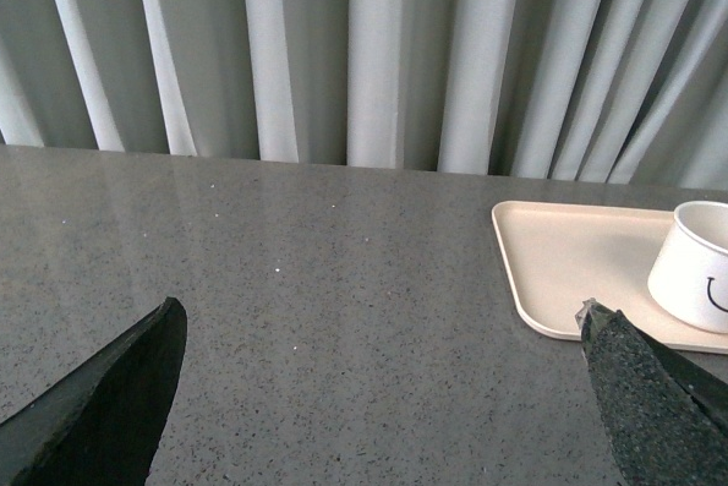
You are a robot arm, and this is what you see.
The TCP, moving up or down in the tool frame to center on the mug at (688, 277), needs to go 17.2cm down.
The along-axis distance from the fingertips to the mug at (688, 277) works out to 23.8cm.
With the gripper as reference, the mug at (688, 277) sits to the right.
